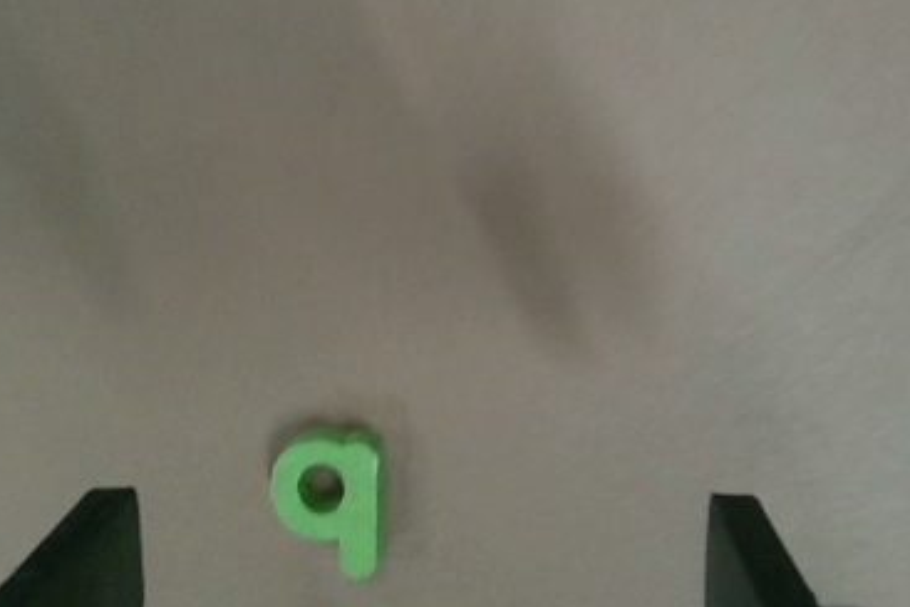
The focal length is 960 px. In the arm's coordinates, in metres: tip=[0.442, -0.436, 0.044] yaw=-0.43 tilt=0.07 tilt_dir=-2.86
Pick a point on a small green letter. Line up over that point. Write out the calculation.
Small green letter: pixel (331, 467)
Where the gripper would land: (450, 432)
Offset right in the image ≈ -0.028 m
Offset up in the image ≈ -0.008 m
Image right, in the arm's axes = (cos(yaw), sin(yaw)) = (cos(-0.43), sin(-0.43)) = (0.909, -0.417)
Image up, in the arm's axes = (-sin(yaw), cos(yaw)) = (0.417, 0.909)
Move = offset right · image right + offset up · image up = -0.028 · (0.909, -0.417) + (-0.008) · (0.417, 0.909) = (-0.029, 0.004) m
New position = tip + move = (0.442, -0.436) + (-0.029, 0.004) = (0.413, -0.432) m
Length of the move = √((-0.029)² + 0.004²) = 0.029 m
Lined up to begin with (within 0.02 m)? 0.029 ≥ 0.02, so no
